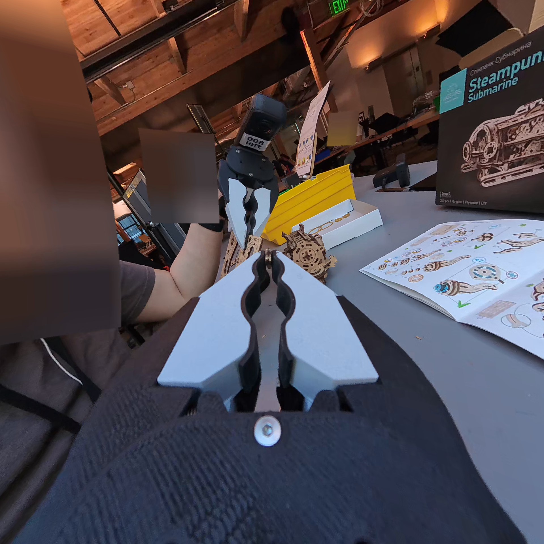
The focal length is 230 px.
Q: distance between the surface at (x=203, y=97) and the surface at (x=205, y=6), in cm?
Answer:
166.1 centimetres
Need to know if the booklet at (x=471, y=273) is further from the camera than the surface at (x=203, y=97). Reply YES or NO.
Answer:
NO
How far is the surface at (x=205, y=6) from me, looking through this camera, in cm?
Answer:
290.3 centimetres
